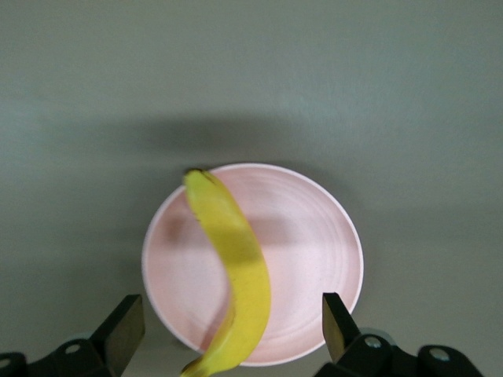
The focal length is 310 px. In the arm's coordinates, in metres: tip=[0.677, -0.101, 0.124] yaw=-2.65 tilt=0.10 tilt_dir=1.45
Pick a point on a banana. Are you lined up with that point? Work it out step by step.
Banana: pixel (240, 268)
Spot straight below the gripper: (245, 241)
Error right in the picture ≈ -0.004 m
Error up in the picture ≈ -0.023 m
Picture right, in the arm's axes = (cos(yaw), sin(yaw)) = (cos(-2.65), sin(-2.65)) = (-0.882, -0.472)
Picture up, in the arm's axes = (-sin(yaw), cos(yaw)) = (0.472, -0.882)
Move = error right × picture right + error up × picture up = -0.004 × (-0.882, -0.472) + (-0.023) × (0.472, -0.882) = (-0.007, 0.022) m
Target = tip + move = (0.677, -0.101) + (-0.007, 0.022) = (0.670, -0.079) m
Length of the move = √((-0.007)² + 0.022²) = 0.023 m
Lined up (within 0.02 m)? 0.023 ≥ 0.02, so no
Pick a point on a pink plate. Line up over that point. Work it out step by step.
Pink plate: pixel (306, 251)
Spot straight below the gripper: (245, 241)
Error right in the picture ≈ 0.054 m
Error up in the picture ≈ -0.022 m
Picture right, in the arm's axes = (cos(yaw), sin(yaw)) = (cos(-2.65), sin(-2.65)) = (-0.882, -0.472)
Picture up, in the arm's axes = (-sin(yaw), cos(yaw)) = (0.472, -0.882)
Move = error right × picture right + error up × picture up = 0.054 × (-0.882, -0.472) + (-0.022) × (0.472, -0.882) = (-0.058, -0.006) m
Target = tip + move = (0.677, -0.101) + (-0.058, -0.006) = (0.619, -0.107) m
Length of the move = √((-0.058)² + (-0.006)²) = 0.058 m
Lined up before the move (within 0.02 m)? 0.058 ≥ 0.02, so no
